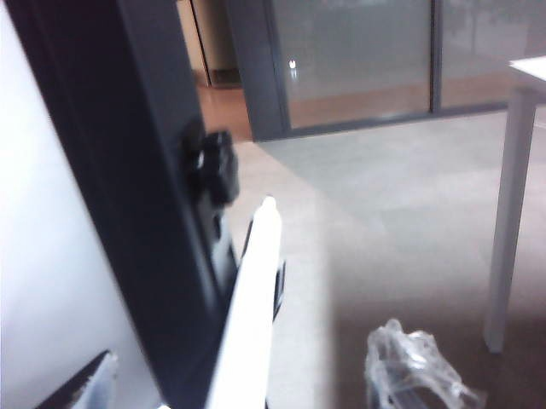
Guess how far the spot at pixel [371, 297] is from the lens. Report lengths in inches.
Maybe 52.1 in.
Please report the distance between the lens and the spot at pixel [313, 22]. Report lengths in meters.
Its depth is about 2.385 m.
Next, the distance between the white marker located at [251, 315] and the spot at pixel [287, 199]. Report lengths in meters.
Straight line: 1.887 m.
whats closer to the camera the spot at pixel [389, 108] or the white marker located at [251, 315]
The white marker located at [251, 315] is nearer.
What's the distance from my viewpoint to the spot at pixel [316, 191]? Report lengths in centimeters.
Around 204.8 cm.
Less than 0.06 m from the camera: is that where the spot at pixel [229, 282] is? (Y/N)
N.
